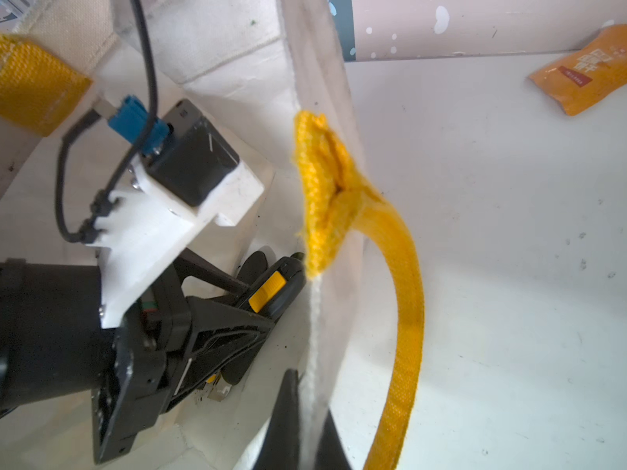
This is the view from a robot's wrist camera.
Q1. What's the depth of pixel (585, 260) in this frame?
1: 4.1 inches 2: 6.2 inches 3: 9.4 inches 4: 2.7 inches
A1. 3

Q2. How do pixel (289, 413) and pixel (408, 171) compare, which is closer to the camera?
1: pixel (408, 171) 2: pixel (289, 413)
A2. 2

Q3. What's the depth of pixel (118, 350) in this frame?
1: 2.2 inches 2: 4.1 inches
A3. 2

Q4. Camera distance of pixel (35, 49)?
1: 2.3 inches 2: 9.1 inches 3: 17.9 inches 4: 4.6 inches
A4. 4

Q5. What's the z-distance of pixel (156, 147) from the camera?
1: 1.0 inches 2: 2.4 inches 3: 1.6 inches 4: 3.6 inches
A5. 4

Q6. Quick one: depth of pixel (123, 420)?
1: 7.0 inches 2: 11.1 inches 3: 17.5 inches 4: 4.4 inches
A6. 4

